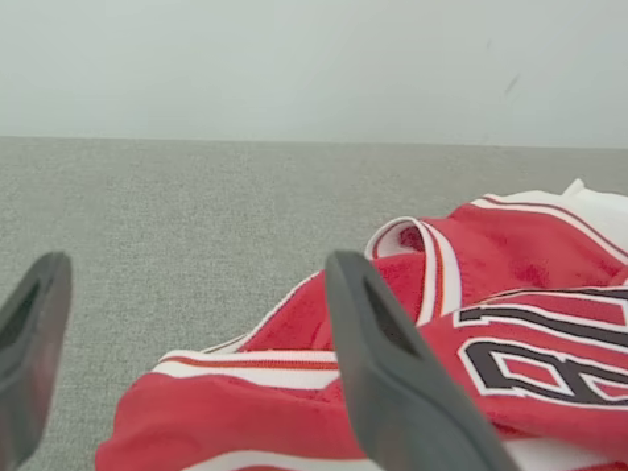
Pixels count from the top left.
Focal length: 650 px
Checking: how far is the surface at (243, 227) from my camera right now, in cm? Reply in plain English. The depth is 32.9 cm.
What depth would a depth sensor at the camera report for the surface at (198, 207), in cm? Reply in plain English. 34.3 cm, roughly.
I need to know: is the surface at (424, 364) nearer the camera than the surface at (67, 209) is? Yes.
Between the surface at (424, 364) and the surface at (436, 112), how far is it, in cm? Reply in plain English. approx 56.9 cm
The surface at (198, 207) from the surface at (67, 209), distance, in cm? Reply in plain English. The distance is about 7.0 cm.
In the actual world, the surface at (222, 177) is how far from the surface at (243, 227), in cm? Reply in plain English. It's about 6.1 cm.
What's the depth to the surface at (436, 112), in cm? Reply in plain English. It's roughly 63.0 cm from the lens.
